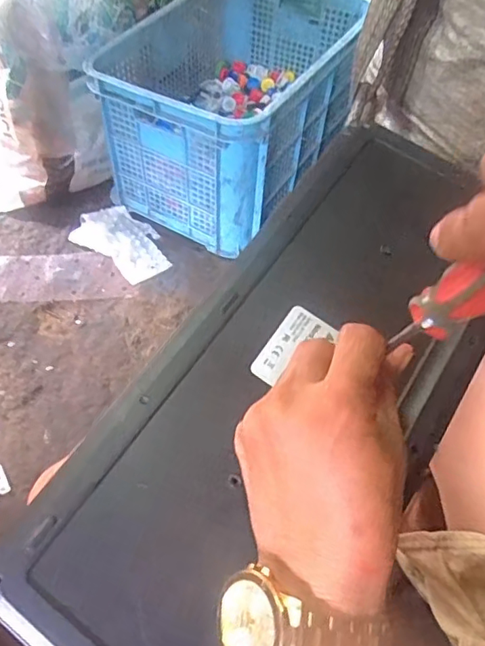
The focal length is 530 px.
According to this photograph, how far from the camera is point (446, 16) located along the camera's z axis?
60.1cm

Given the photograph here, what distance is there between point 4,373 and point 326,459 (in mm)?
736

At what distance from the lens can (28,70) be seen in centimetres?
88.2

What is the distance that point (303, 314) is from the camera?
0.359m

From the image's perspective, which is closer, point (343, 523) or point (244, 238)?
point (343, 523)

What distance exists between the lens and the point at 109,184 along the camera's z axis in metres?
1.070

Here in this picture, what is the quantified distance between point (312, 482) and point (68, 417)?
65.1 cm

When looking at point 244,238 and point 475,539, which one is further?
point 244,238

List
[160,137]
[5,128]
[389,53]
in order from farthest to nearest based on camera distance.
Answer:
1. [5,128]
2. [160,137]
3. [389,53]

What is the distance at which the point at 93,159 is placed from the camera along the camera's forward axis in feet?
3.375

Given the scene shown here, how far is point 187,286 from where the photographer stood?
38.59 inches

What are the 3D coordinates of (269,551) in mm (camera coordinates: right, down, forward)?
(11, 106, 254)

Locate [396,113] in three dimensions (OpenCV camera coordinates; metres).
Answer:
(0.209, -0.289, 0.745)

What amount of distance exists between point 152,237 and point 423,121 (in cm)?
54.5

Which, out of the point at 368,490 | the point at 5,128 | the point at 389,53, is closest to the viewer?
the point at 368,490

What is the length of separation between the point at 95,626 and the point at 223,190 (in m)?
0.740

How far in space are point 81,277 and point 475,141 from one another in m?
0.677

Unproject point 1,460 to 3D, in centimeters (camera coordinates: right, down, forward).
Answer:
(-35.3, 20.1, 75.6)

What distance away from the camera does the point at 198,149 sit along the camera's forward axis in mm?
858

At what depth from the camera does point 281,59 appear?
1.185 m

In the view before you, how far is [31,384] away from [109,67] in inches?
22.42

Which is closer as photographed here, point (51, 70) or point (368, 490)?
point (368, 490)

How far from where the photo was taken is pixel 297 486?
240mm
